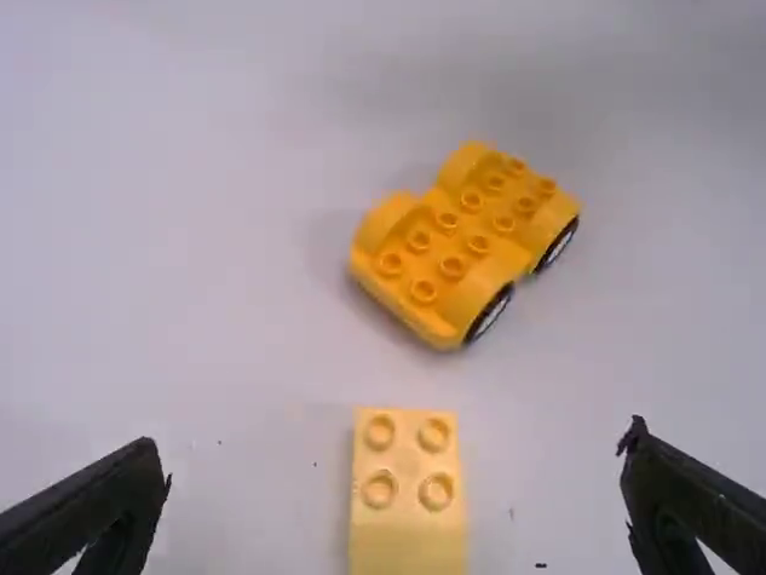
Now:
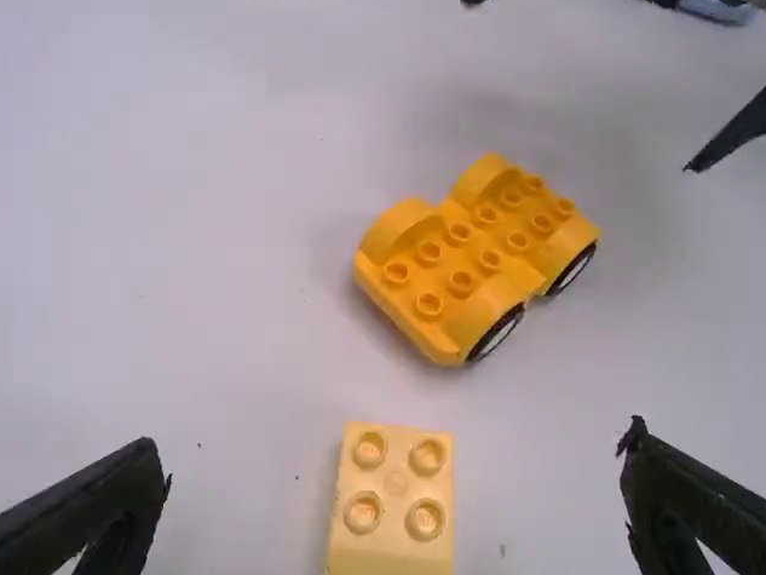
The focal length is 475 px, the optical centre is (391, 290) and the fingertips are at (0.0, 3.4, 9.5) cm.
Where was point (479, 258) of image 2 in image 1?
[468, 243]
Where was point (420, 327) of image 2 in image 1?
[417, 313]
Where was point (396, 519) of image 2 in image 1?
[410, 493]
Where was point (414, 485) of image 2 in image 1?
[424, 461]
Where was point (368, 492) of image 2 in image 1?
[382, 470]
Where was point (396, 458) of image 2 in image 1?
[405, 438]
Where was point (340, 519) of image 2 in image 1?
[359, 498]
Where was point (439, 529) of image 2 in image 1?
[451, 499]
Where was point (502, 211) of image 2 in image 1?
[486, 196]
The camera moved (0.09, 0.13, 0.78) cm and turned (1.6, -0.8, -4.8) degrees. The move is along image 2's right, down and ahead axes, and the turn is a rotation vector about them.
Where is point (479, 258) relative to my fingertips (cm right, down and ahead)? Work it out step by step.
Match in image 1: (468, 243)
Lens distortion: small
With the camera's turn undone = (468, 243) rotated by (-1.6, 0.8, 4.8) degrees = (478, 263)
Shift in y = 263 - 258 = 5 px, too small to triangulate
Depth by eye ≈ 17.1 cm
Right of the camera = (x - centre x) · depth / focal length = (479 - 391) · 17.1 / 475 = 3.2 cm
Down from the camera = (y - centre y) · depth / focal length = (258 - 290) · 17.1 / 475 = -1.2 cm
From the fingertips = (right, down, depth) - fingertips = (3.2, -1.2, 17.1) - (0.0, 3.4, 9.5) = (3.2, -4.6, 7.6) cm
Between the fingers? no
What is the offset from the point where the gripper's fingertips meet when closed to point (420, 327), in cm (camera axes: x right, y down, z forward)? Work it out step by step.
Match in image 1: (417, 313)
Lens distortion: small
With the camera's turn undone = (417, 313) rotated by (-1.6, 0.8, 4.8) degrees = (421, 329)
Shift in y = 329 - 327 = 2 px, too small to triangulate
Depth by eye ≈ 15.7 cm
Right of the camera = (x - centre x) · depth / focal length = (420 - 391) · 15.7 / 475 = 1.0 cm
Down from the camera = (y - centre y) · depth / focal length = (327 - 290) · 15.7 / 475 = 1.2 cm
From the fingertips = (right, down, depth) - fingertips = (1.0, 1.2, 15.7) - (0.0, 3.4, 9.5) = (1.0, -2.2, 6.2) cm
Between the fingers? no
